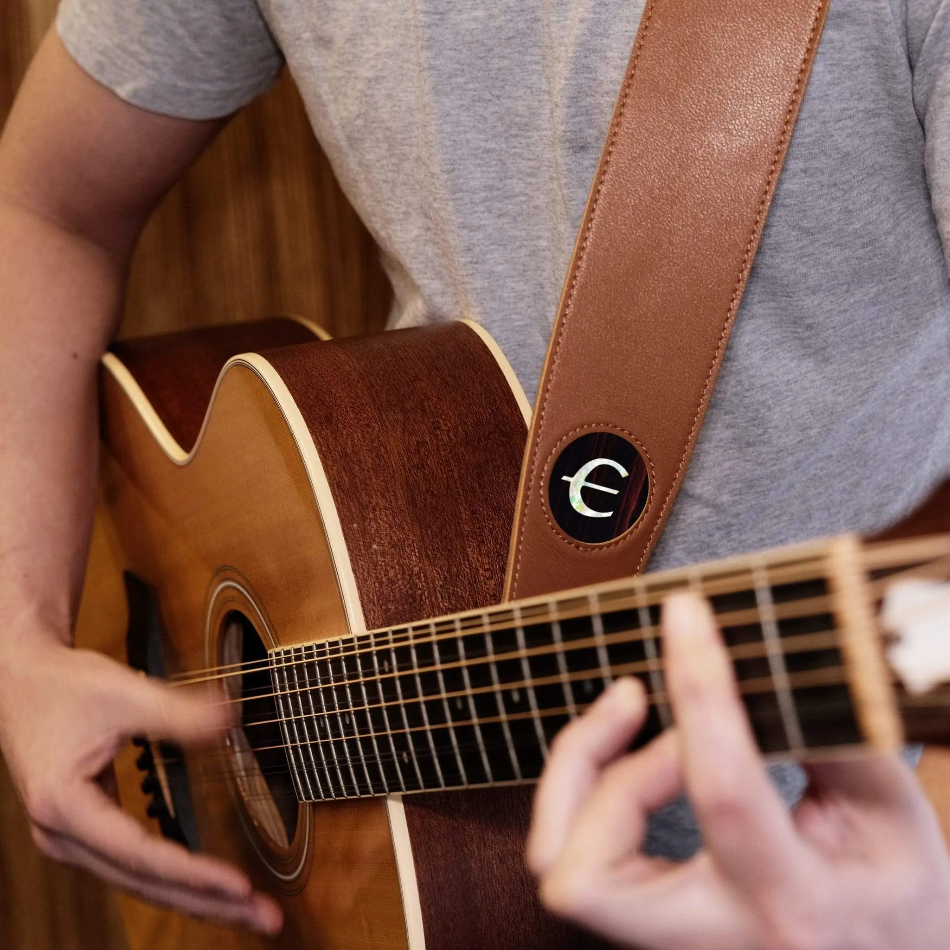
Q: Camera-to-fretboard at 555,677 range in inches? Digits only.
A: 15.6
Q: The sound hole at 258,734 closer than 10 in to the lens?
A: no
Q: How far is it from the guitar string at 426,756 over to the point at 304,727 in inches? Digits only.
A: 2.7
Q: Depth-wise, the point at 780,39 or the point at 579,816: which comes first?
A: point at 579,816
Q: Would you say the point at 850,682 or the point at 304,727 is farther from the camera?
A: point at 304,727
